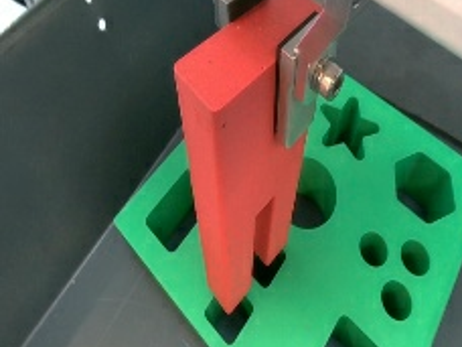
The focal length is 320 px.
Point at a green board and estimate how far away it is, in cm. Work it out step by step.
Position in the image: (379, 264)
Edges: (210, 346), (453, 152)
Size in pixels = sqrt((453 - 210)**2 + (346 - 152)**2) = 311 px
Real size ~ 24.0 cm
Depth = focal length * real size / size in pixels = 320 * 24.0 / 311 = 24.7 cm
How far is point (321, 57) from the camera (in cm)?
12.0
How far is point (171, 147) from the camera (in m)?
0.354
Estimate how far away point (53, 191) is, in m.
0.262
